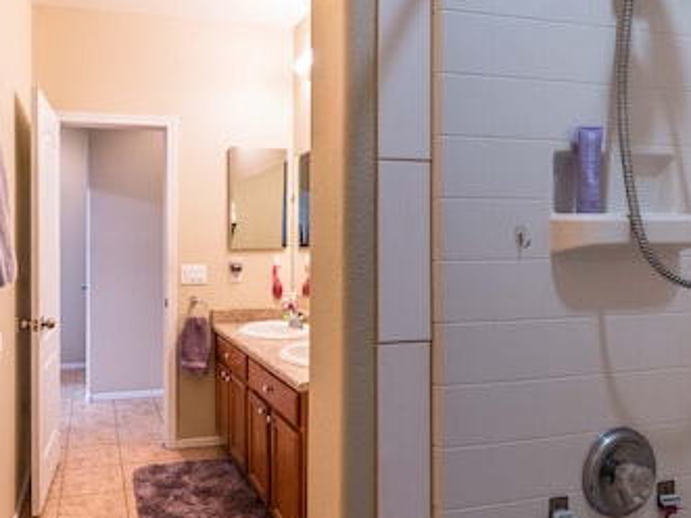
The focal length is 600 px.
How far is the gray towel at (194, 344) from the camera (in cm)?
386.7
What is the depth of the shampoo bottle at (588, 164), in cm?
117.1
